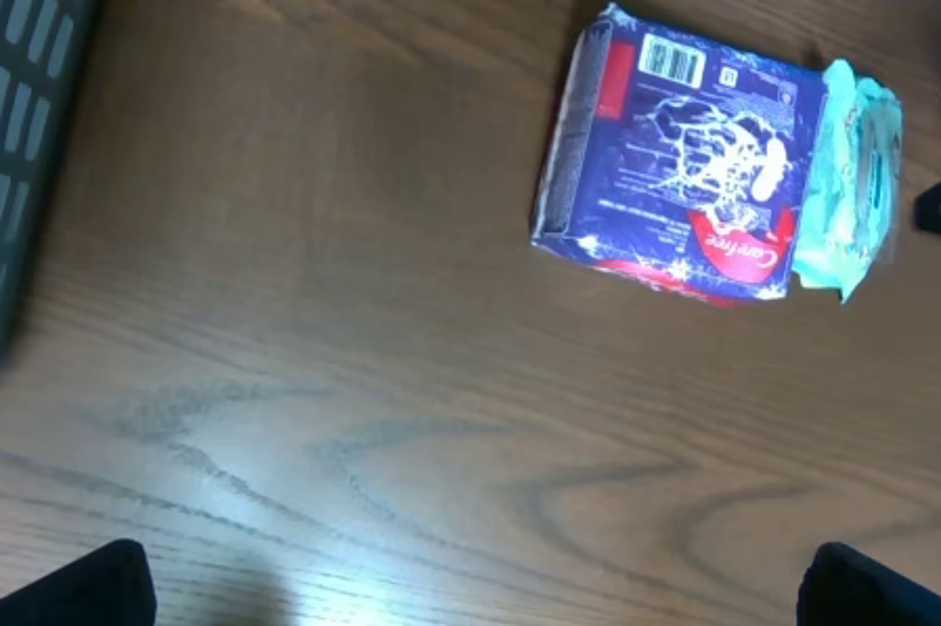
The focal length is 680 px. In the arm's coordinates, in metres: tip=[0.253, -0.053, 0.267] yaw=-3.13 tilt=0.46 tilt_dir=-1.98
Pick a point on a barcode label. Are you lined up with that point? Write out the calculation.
Barcode label: pixel (671, 59)
Spot straight below the gripper: (367, 382)
Error right in the picture ≈ 0.141 m
Error up in the picture ≈ 0.161 m
Picture right, in the arm's axes = (cos(yaw), sin(yaw)) = (cos(-3.13), sin(-3.13)) = (-1.000, -0.012)
Picture up, in the arm's axes = (-sin(yaw), cos(yaw)) = (0.012, -1.000)
Move = error right × picture right + error up × picture up = 0.141 × (-1.000, -0.012) + 0.161 × (0.012, -1.000) = (-0.139, -0.163) m
New position = tip + move = (0.253, -0.053) + (-0.139, -0.163) = (0.114, -0.216) m
Distance to move = √((-0.139)² + (-0.163)²) = 0.214 m
Lined up (within 0.02 m)? 0.214 ≥ 0.02, so no
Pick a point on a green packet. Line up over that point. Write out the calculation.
Green packet: pixel (849, 210)
Spot straight below the gripper: (367, 382)
Error right in the picture ≈ 0.253 m
Error up in the picture ≈ 0.096 m
Picture right, in the arm's axes = (cos(yaw), sin(yaw)) = (cos(-3.13), sin(-3.13)) = (-1.000, -0.012)
Picture up, in the arm's axes = (-sin(yaw), cos(yaw)) = (0.012, -1.000)
Move = error right × picture right + error up × picture up = 0.253 × (-1.000, -0.012) + 0.096 × (0.012, -1.000) = (-0.252, -0.099) m
New position = tip + move = (0.253, -0.053) + (-0.252, -0.099) = (0.001, -0.152) m
Distance to move = √((-0.252)² + (-0.099)²) = 0.271 m
Lined up before the move (within 0.02 m)? 0.271 ≥ 0.02, so no
